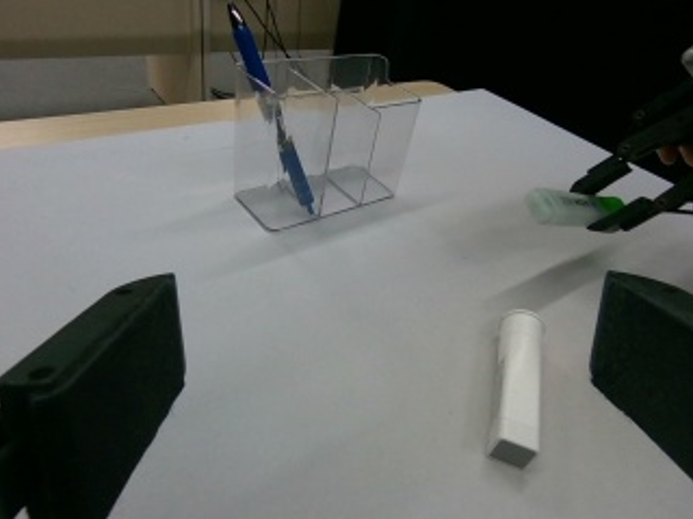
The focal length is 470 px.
Would the left arm have the shorter reach to the white tube at (514, 424), if arms stood at the photo's left and right edges?
Answer:
no
Using screen coordinates where y increases downward, is the dy needed to move a cursor from the blue pen at (243, 37) to the white tube at (514, 424) negative or positive?
Answer:
positive
Which way do you tap the blue pen at (243, 37), right or left in this view, to open the gap between it and the white tube at (514, 424)?
Answer:
left
